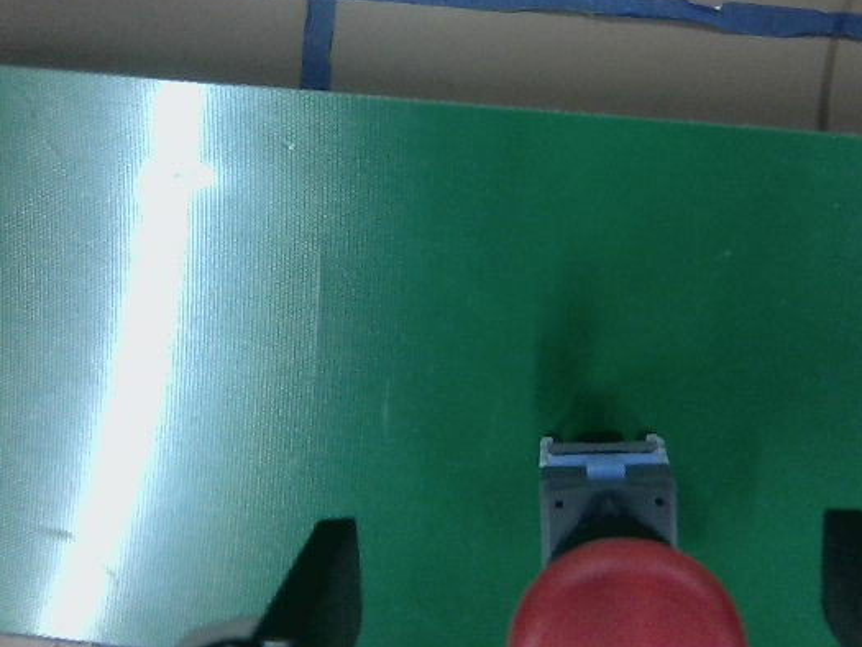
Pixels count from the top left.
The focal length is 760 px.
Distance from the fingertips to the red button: 1.3 centimeters.
